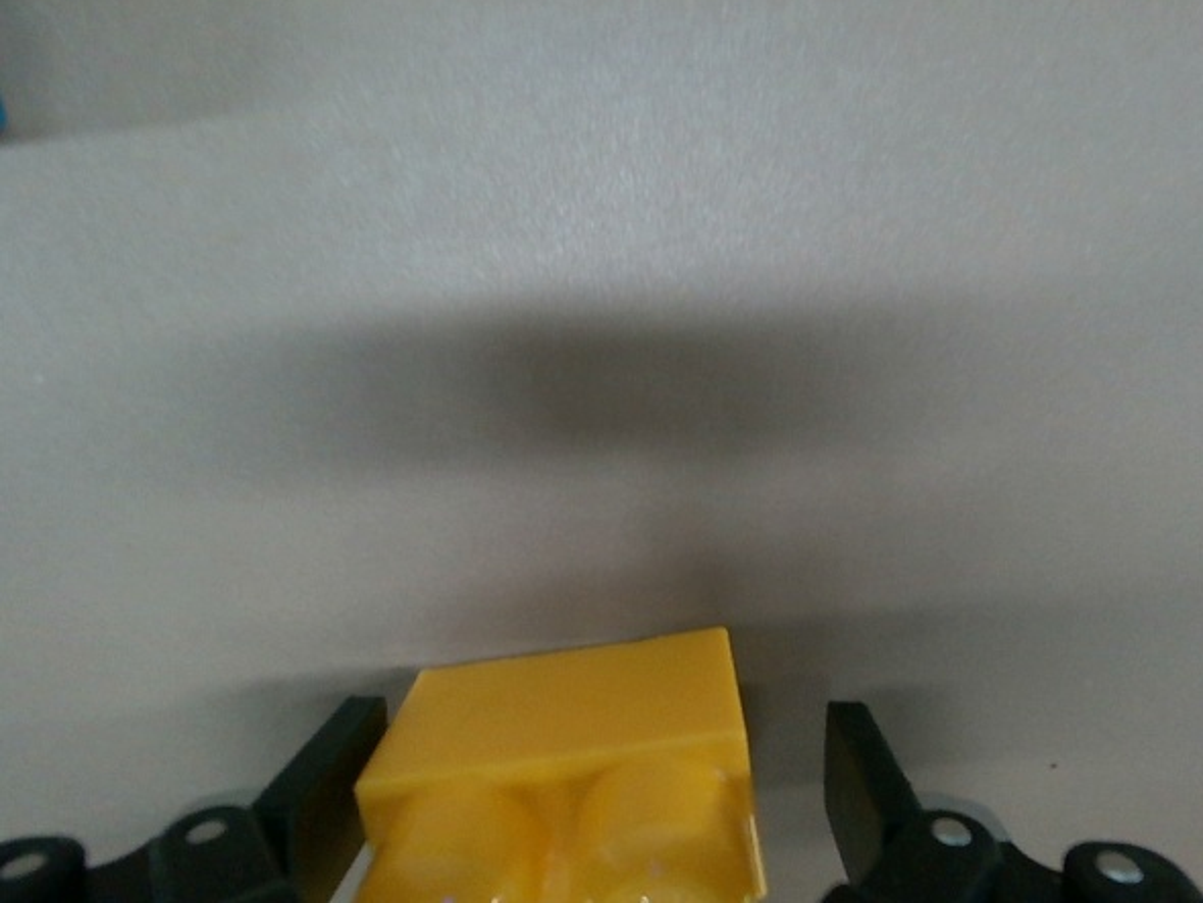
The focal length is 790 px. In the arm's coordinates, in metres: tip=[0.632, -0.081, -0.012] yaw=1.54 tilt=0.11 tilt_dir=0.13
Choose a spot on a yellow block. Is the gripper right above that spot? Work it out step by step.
Yellow block: pixel (563, 783)
Going straight down, the gripper lands at: (609, 721)
Error right in the image ~ -0.004 m
Error up in the image ~ 0.013 m, after correcting for the viewing angle (in raw pixels, the point is below the landing spot)
Image right, in the arm's axes = (cos(yaw), sin(yaw)) = (cos(1.54), sin(1.54)) = (0.031, 1.000)
Image up, in the arm's axes = (-sin(yaw), cos(yaw)) = (-1.000, 0.031)
Move = error right * image right + error up * image up = -0.004 * (0.031, 1.000) + 0.013 * (-1.000, 0.031) = (-0.013, -0.004) m
New position = tip + move = (0.632, -0.081) + (-0.013, -0.004) = (0.619, -0.085) m
Length of the move = sqrt((-0.013)**2 + (-0.004)**2) = 0.014 m
Lined up (within 0.02 m)? 0.014 < 0.02, so yes
